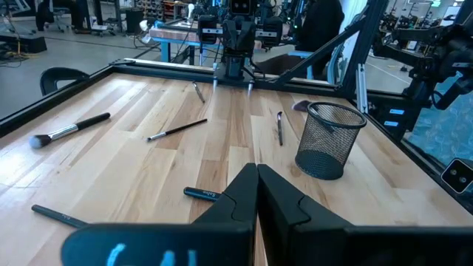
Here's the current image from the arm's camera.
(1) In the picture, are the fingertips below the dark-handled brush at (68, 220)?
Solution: no
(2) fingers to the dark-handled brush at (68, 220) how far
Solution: about 25.5 centimetres
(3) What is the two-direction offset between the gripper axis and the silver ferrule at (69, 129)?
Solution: left 29.7 centimetres, down 7.3 centimetres
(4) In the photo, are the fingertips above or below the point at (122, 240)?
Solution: above
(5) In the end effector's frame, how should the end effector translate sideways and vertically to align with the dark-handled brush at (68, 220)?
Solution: left 19.5 centimetres, down 11.9 centimetres
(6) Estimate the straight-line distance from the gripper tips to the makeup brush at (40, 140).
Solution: about 40.2 centimetres
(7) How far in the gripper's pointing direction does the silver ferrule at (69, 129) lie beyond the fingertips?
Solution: about 28.5 centimetres
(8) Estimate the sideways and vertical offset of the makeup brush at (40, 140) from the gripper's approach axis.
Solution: left 31.3 centimetres, down 7.6 centimetres
